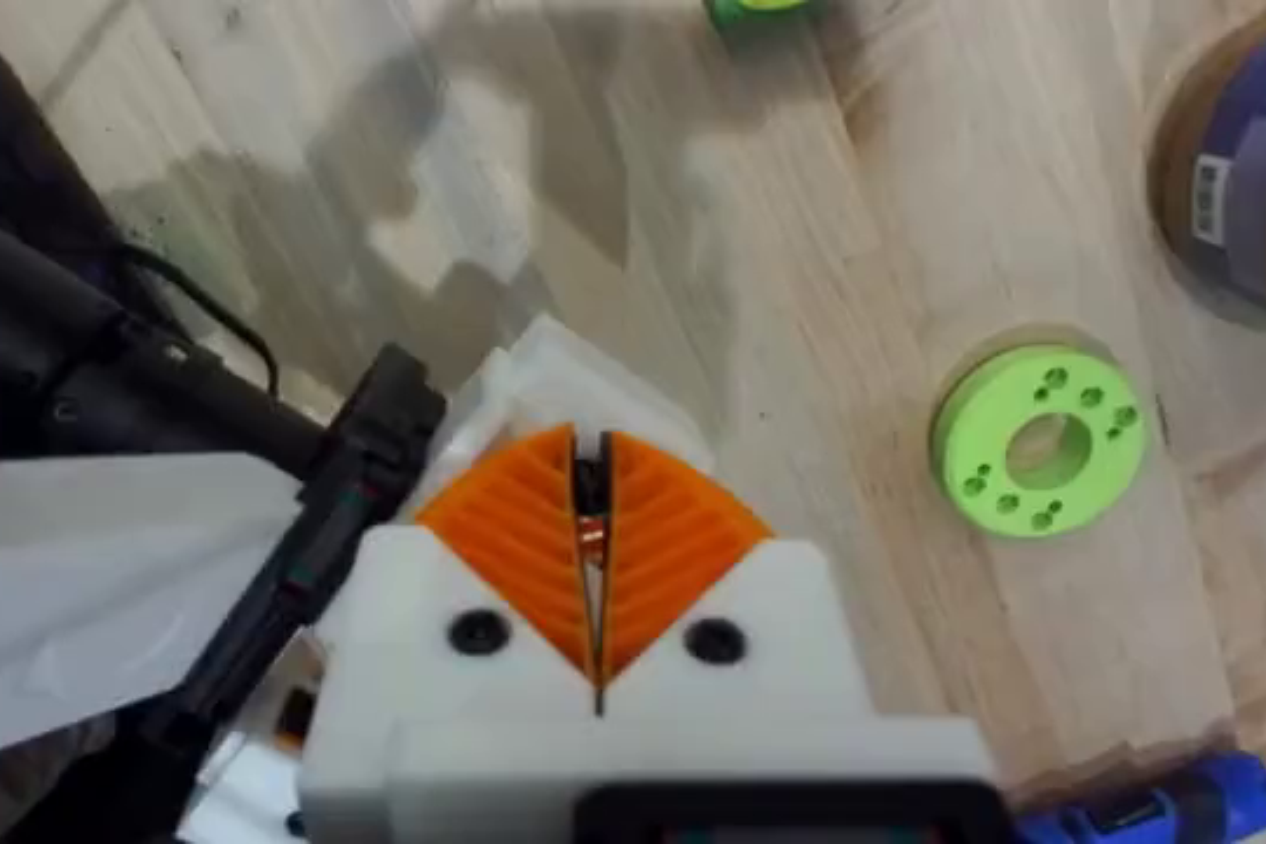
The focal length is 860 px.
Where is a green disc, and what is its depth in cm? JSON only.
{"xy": [1037, 437], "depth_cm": 39.2}
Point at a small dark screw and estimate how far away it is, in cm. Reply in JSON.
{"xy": [713, 636], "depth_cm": 13.2}
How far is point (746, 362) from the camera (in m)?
0.380
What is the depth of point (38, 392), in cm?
18.4
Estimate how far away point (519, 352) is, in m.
0.196
